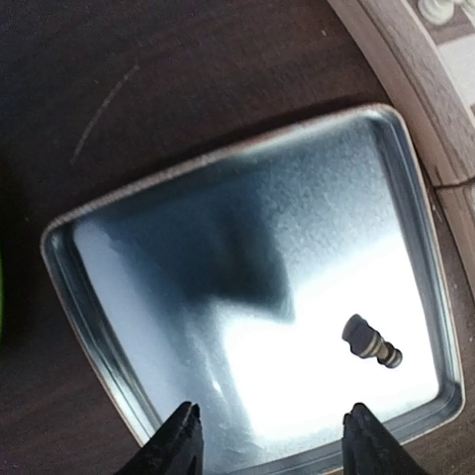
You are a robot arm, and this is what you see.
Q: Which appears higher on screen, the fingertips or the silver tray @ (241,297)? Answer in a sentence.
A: In the picture, the silver tray @ (241,297) appears higher than the fingertips.
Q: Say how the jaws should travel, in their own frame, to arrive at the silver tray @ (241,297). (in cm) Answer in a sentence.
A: The three-part move needed to put the fingertips on the silver tray @ (241,297) is 1cm left, 1cm up and 6cm forward.
